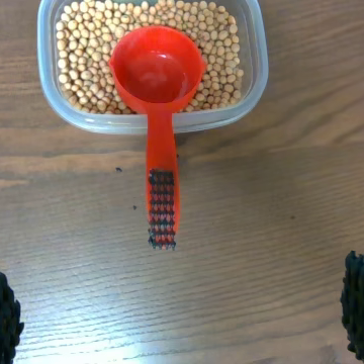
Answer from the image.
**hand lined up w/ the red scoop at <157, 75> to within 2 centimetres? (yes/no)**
No.

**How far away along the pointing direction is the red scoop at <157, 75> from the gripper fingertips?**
About 0.176 metres.

